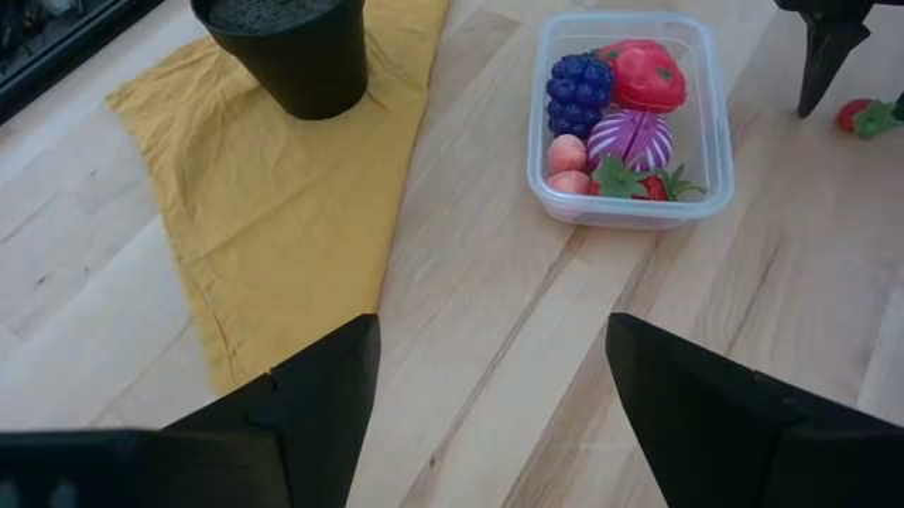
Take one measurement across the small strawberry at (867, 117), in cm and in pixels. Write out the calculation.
Real size ≈ 2.9 cm
Edges: (860, 99), (875, 135)
Size in the image = sqrt((875 - 860)^2 + (135 - 99)^2) = 39 px
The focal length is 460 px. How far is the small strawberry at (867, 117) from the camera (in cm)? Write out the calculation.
Distance = focal length * real size / size in the image = 460 * 2.9 / 39 = 34.2 cm
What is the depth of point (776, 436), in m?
0.06
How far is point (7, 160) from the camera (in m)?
0.39
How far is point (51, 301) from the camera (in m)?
0.33
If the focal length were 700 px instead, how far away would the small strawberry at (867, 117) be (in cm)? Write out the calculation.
Distance = focal length * real size / size in the image = 700 * 2.9 / 39 = 52.1 cm
